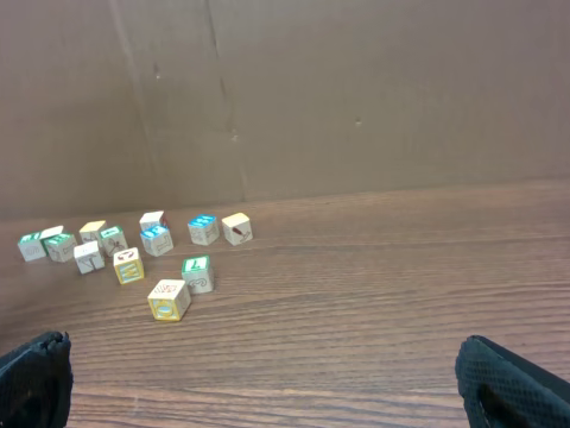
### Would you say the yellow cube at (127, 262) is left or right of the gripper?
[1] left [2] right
1

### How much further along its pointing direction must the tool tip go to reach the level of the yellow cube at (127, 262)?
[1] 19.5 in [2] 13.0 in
2

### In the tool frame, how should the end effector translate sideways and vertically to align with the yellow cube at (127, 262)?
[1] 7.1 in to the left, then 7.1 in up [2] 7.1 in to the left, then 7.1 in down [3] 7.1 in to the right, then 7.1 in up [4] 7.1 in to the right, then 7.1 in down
2

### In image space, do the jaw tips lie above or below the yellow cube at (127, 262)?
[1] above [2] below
2

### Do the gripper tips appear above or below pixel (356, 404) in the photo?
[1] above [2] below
1

